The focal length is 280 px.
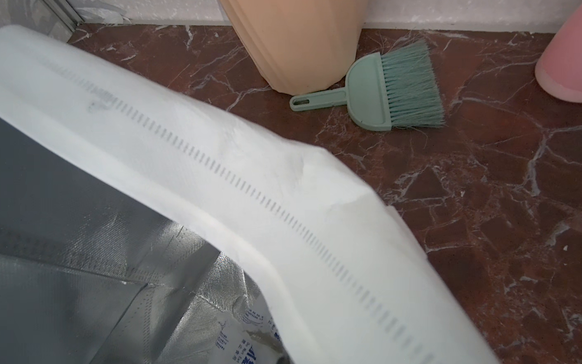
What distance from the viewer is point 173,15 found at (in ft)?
1.963

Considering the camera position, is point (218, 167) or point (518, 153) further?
point (518, 153)

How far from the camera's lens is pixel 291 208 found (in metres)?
0.089

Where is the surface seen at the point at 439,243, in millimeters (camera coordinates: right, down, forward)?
(161, 63, 294)

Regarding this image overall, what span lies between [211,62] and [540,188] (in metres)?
0.491

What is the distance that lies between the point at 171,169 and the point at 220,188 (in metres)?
0.017

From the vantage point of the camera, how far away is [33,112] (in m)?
0.094

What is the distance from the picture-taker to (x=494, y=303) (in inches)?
10.21

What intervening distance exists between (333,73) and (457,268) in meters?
0.272

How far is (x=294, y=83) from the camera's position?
0.395m

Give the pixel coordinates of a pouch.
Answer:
[238,363]

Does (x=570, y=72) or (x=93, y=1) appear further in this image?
(x=93, y=1)

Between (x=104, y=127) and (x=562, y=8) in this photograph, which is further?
(x=562, y=8)

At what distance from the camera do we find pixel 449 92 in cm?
37.4

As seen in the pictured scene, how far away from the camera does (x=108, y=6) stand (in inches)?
24.68

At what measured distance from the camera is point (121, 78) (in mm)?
101

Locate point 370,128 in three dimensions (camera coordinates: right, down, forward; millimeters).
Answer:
(104, -63, 371)

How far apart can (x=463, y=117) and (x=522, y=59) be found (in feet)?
0.371
